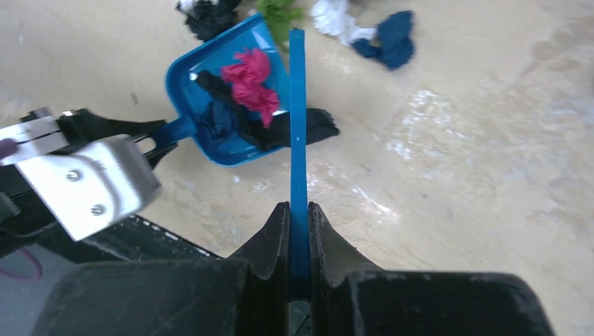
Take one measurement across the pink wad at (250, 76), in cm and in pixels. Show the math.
Real span ≈ 6.6 cm
Edge pixels: (236, 53), (272, 113)
Span in the image = sqrt((272 - 236)^2 + (113 - 53)^2) = 70 px
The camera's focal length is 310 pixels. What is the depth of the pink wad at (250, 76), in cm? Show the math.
Distance from the camera = focal length * real span / span in the image = 310 * 6.6 / 70 = 29.2 cm
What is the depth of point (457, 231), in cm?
34.8
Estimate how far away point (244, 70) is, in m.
0.283
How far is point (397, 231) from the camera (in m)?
0.357
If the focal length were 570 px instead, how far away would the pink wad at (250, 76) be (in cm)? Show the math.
Distance from the camera = focal length * real span / span in the image = 570 * 6.6 / 70 = 53.7 cm
